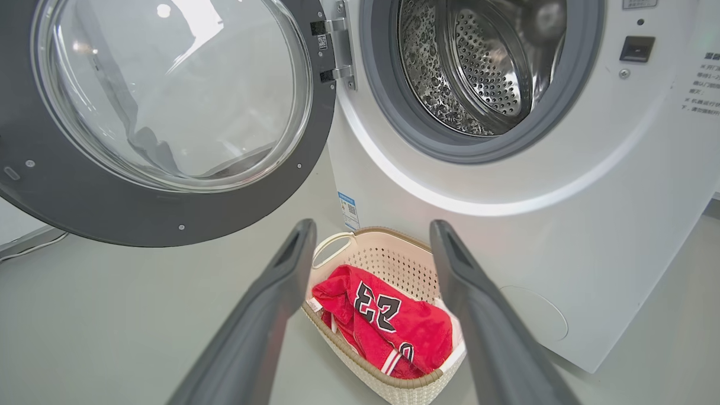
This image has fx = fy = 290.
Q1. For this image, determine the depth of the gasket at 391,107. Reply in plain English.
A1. 48.0 centimetres, roughly.

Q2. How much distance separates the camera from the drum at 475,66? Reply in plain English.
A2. I'd estimate 68.2 centimetres.

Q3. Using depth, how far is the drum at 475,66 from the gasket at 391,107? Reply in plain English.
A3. Roughly 33.3 centimetres.

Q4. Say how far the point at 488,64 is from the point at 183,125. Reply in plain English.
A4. I get 62.3 centimetres.

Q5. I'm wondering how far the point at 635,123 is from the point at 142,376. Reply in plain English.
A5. Close to 79.7 centimetres.

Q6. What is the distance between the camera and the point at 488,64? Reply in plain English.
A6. Depth: 66.4 centimetres.

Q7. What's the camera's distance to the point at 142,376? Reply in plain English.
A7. It's about 49.9 centimetres away.

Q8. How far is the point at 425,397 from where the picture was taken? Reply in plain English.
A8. 36.7 centimetres from the camera.

